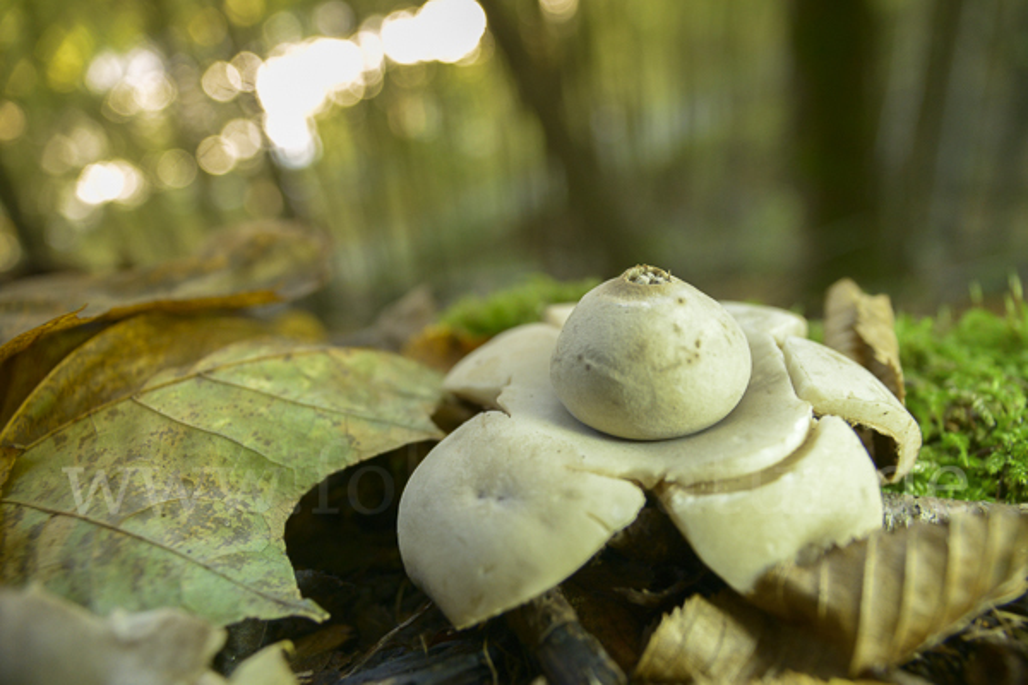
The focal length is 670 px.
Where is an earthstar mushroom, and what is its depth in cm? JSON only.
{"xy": [598, 482], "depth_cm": 10.1}
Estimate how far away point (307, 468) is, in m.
0.12
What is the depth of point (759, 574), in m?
0.09
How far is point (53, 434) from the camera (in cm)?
11.9
